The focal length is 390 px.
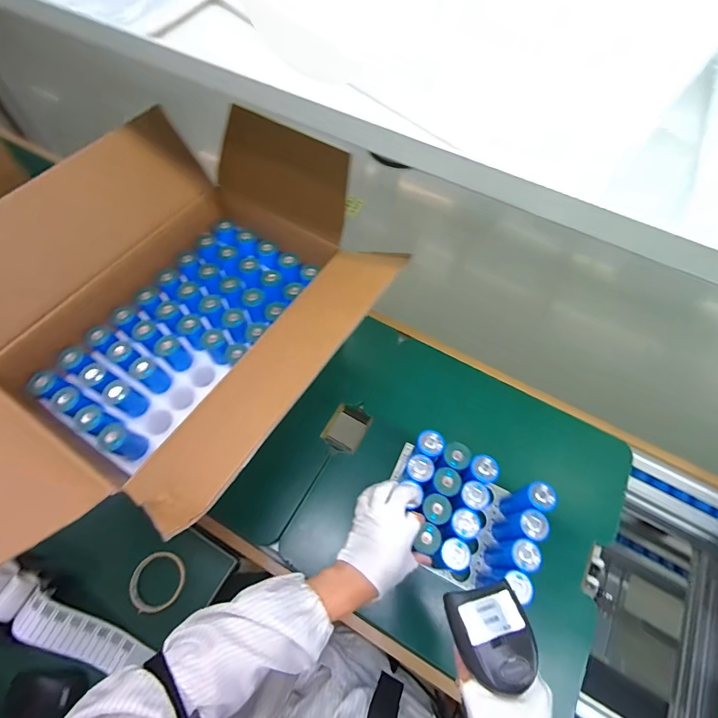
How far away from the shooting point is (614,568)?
109.6cm

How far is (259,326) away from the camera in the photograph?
656mm

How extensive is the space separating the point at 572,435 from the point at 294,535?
0.540m

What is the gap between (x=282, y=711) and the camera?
0.430 meters

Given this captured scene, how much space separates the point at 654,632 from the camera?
1063 millimetres

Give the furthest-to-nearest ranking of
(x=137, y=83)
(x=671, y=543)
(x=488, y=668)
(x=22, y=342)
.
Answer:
1. (x=137, y=83)
2. (x=671, y=543)
3. (x=22, y=342)
4. (x=488, y=668)

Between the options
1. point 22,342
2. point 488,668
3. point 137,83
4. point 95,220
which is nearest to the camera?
point 488,668

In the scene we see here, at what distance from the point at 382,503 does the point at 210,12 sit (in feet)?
1.937

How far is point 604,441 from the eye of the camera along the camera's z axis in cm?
72.4

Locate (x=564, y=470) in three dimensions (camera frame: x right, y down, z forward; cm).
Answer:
(37.7, 20.5, 71.4)

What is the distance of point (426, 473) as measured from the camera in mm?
571

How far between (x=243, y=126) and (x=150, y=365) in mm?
424

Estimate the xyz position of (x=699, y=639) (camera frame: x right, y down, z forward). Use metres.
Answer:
(0.636, 0.525, 0.728)

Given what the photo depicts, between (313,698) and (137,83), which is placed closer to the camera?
(313,698)

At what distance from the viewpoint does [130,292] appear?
73.1 centimetres

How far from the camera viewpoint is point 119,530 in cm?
65.5

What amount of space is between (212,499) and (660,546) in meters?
1.196

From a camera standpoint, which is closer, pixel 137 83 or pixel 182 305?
pixel 182 305

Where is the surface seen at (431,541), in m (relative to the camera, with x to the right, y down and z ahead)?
(0.099, 0.247, 0.528)

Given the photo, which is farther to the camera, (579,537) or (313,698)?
(579,537)

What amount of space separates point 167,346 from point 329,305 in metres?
0.287

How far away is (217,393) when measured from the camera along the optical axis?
0.523 meters

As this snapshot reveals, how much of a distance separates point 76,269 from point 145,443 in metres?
0.325
